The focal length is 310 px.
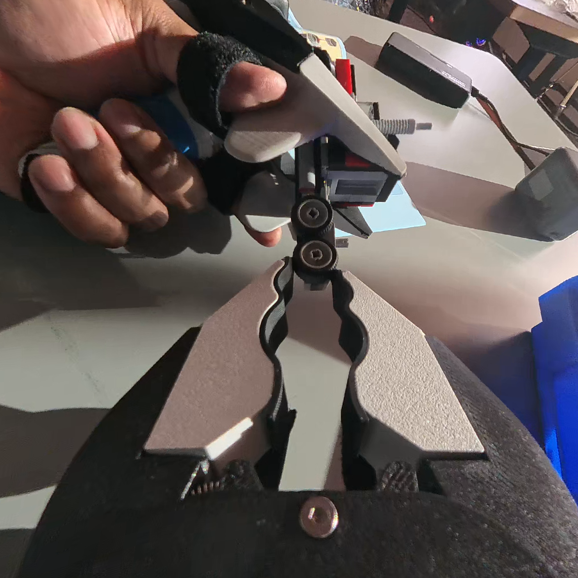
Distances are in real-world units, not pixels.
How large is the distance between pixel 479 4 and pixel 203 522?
1452 mm

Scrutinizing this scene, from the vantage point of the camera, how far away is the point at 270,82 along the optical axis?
0.135 meters

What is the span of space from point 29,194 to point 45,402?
3.56 inches

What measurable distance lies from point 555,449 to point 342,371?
0.147 metres

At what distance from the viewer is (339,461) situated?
15.7 centimetres

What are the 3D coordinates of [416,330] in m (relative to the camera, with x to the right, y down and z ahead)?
(0.040, 0.013, 0.093)

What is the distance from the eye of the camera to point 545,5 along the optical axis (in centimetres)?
98.0

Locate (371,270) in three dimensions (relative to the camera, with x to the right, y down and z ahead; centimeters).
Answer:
(6.3, -1.3, 23.0)

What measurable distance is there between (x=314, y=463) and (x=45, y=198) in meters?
0.165

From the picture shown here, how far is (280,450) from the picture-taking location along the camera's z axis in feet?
0.505

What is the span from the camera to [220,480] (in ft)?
0.217

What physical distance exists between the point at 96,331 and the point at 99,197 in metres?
0.064

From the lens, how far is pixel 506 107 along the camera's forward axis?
0.470 m

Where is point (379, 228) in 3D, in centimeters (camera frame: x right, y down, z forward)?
(7.7, -4.9, 25.5)

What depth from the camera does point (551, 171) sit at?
0.982 feet

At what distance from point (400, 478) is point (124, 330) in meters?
0.152

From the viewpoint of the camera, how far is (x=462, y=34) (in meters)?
1.036

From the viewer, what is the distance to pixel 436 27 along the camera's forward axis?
325.5 centimetres
